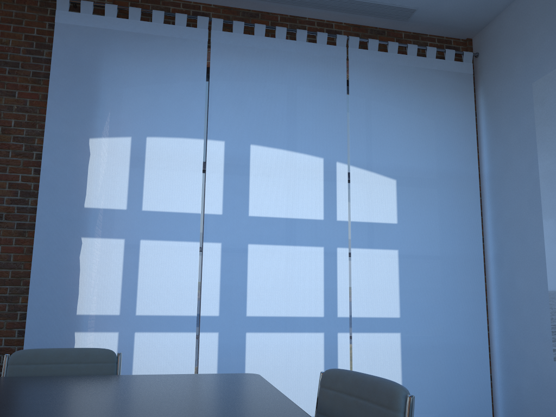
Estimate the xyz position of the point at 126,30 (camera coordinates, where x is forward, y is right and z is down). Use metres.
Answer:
(4.28, -1.35, -1.76)

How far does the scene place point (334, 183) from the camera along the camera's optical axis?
4.46 metres

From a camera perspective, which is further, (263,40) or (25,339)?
(263,40)

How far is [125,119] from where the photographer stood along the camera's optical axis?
13.6ft

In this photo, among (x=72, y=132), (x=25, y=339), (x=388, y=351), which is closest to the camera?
(x=25, y=339)

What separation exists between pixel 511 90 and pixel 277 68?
7.18 ft

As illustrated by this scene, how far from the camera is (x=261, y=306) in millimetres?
4141

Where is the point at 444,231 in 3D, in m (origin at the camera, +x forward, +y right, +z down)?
(4.62, 1.60, 0.03)

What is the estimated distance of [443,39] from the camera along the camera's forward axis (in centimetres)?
509

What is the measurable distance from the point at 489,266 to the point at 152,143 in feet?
11.1

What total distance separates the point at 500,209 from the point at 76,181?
383 centimetres

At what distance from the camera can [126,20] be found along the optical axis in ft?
14.1

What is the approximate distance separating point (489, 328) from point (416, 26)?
10.2ft

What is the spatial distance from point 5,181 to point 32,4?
1610 mm

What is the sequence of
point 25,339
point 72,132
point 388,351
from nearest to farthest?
point 25,339 → point 72,132 → point 388,351

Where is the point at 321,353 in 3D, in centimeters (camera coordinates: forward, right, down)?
(418, 38, 109)

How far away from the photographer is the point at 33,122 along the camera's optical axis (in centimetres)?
406

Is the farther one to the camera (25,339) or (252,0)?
(252,0)

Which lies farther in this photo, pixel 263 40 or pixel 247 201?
pixel 263 40

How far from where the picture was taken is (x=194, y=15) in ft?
14.9

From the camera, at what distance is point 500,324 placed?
447 centimetres

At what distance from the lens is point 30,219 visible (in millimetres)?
3939

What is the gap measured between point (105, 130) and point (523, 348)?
4066 mm
